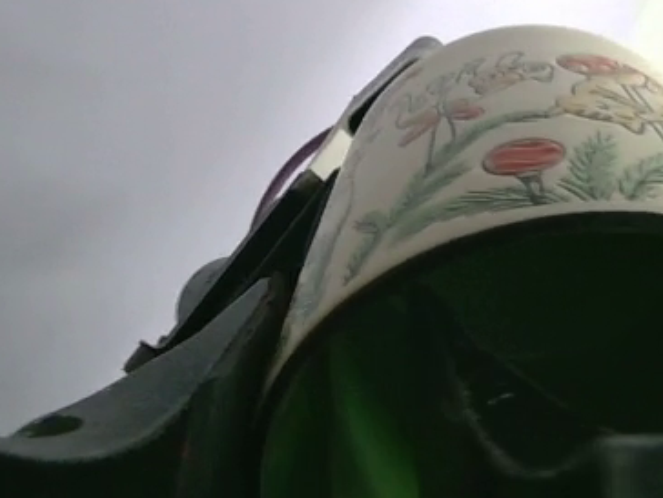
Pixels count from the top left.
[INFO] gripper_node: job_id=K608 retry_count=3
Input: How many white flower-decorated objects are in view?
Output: One.
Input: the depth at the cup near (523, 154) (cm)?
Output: The camera is separated from the cup near (523, 154) by 10.4 cm.
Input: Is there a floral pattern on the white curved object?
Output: Yes, there is.
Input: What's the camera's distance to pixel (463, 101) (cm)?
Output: From the viewpoint of this photo, pixel (463, 101) is 13.0 cm away.
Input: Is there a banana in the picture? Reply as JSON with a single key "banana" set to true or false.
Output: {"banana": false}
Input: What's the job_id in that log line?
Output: K608
